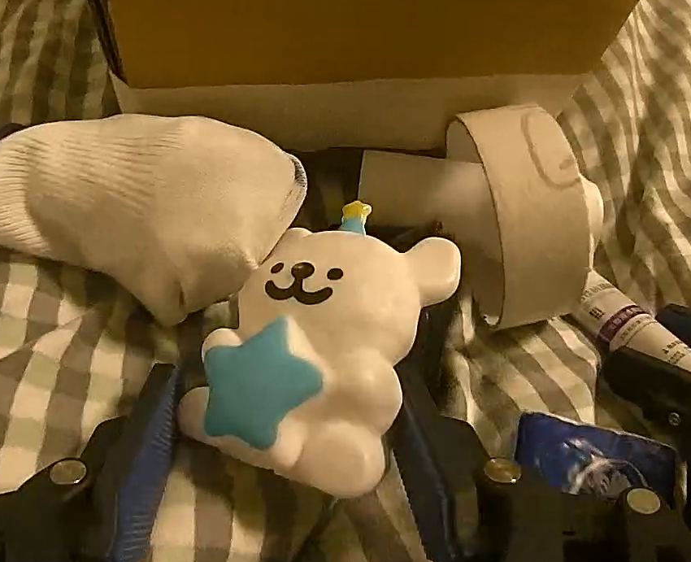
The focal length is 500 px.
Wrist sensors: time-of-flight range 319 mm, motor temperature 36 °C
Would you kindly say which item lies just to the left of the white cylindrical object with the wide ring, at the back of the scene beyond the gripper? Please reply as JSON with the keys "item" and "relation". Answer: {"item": "white sock", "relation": "left of the white cylindrical object"}
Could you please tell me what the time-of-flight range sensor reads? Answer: It reads 319 mm
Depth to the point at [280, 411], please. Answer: The point at [280, 411] has a depth from the camera of 0.095 meters.
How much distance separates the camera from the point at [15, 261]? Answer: The z-distance from the camera to the point at [15, 261] is 0.124 meters.
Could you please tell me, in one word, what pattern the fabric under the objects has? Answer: Checked
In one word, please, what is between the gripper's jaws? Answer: Toy
